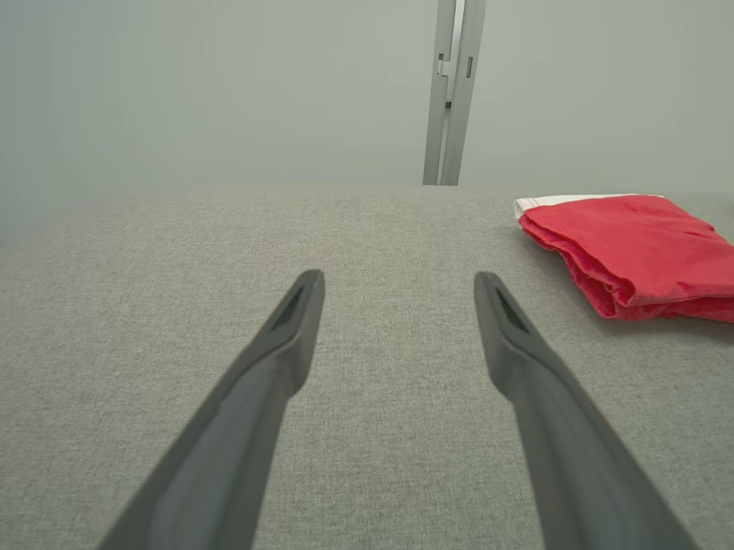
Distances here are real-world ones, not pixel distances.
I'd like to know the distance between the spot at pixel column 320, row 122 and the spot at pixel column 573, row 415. roughly 76.1 cm
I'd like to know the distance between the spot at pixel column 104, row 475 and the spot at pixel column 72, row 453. roughly 2.4 cm
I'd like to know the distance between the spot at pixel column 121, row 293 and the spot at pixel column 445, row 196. roughly 34.2 cm
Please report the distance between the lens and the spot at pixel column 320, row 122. roughly 73.7 cm
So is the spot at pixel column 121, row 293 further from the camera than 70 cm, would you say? no
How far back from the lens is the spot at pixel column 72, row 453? roughly 19.4 cm
